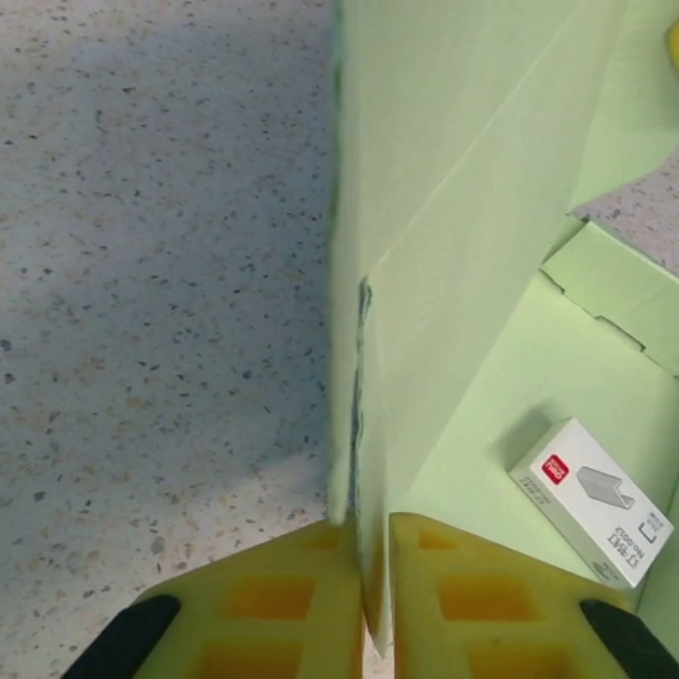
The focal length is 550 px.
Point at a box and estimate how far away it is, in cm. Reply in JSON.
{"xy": [580, 488], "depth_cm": 19.8}
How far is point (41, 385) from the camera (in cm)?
18.1
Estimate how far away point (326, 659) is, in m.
0.052
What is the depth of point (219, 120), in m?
0.239
